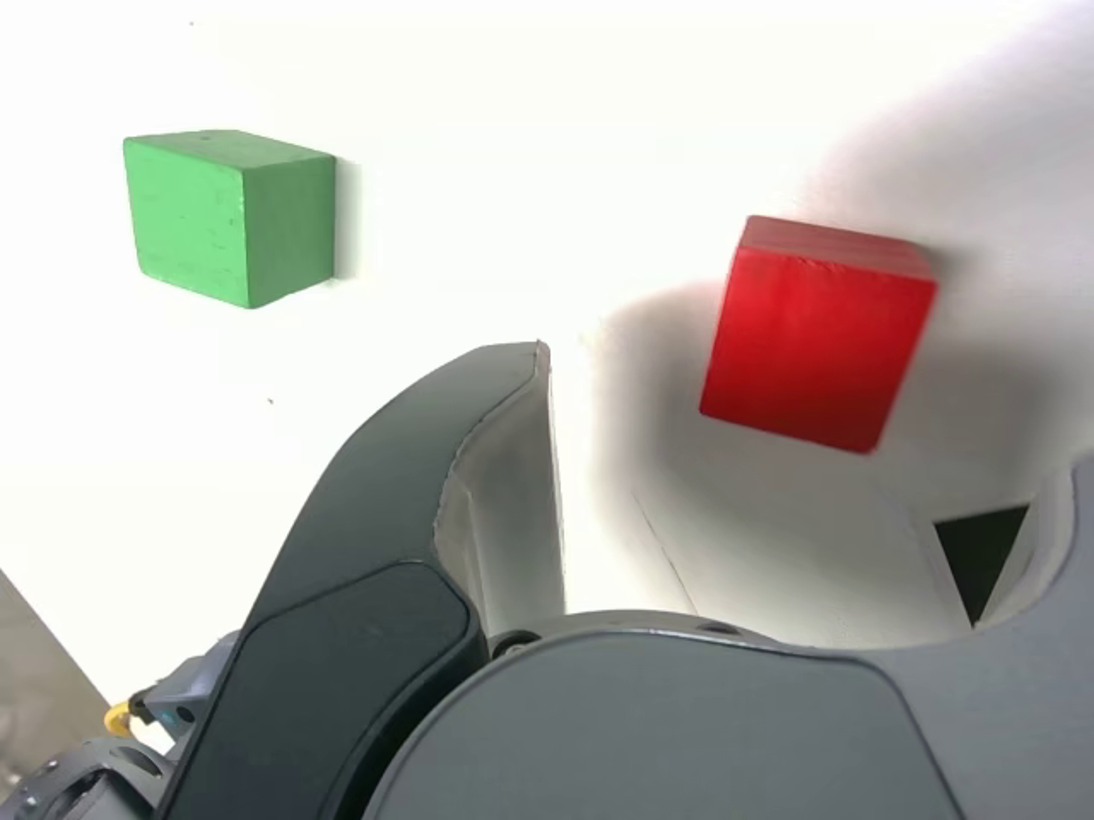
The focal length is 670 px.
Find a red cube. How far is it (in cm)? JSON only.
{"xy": [817, 332], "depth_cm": 13.9}
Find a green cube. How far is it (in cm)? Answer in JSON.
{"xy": [228, 214], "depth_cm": 17.8}
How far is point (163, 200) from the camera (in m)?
0.18
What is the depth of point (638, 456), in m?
0.21
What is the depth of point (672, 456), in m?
0.21
